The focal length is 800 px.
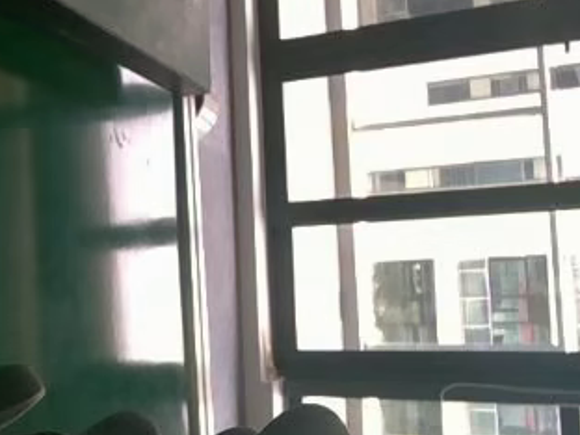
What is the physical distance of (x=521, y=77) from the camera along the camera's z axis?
5.967ft

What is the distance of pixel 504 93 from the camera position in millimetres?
1829

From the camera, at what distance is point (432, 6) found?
1.884 meters

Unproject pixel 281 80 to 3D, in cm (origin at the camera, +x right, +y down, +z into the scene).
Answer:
(-2.7, -33.0, 197.6)

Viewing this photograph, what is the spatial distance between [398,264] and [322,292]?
18.9cm

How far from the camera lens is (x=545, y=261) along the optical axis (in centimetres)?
179.1

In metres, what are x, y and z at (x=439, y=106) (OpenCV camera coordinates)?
(0.319, -0.244, 1.871)

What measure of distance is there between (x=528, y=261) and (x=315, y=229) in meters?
0.464

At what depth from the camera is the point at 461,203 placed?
1.848 meters

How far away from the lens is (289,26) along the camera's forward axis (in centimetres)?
198.3

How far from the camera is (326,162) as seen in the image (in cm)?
195.0

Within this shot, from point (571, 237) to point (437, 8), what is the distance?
57.1cm

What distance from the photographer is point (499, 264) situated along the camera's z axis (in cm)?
182.2

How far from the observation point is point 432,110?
1.878 metres

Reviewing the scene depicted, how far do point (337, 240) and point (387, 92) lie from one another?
35.9 cm

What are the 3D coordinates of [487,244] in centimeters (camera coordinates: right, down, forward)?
(41.1, 5.9, 183.1)
